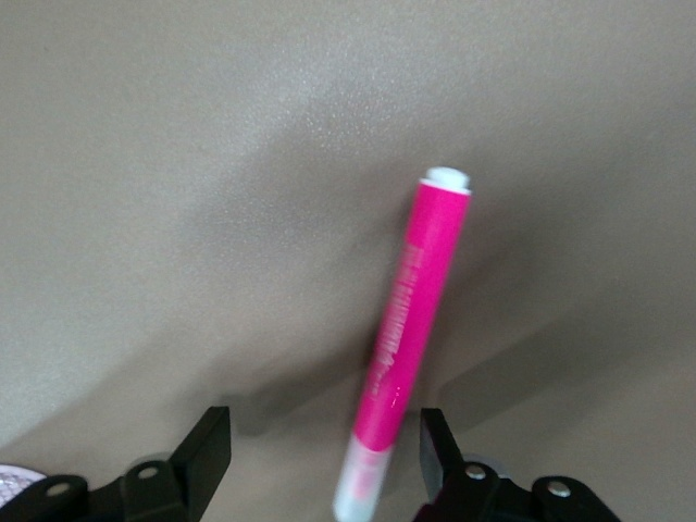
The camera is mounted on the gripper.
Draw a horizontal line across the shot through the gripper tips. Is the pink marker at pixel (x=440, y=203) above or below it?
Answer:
Above
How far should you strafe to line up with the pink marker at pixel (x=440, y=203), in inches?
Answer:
Right 1.4 in
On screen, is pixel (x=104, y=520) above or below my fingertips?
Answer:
Below
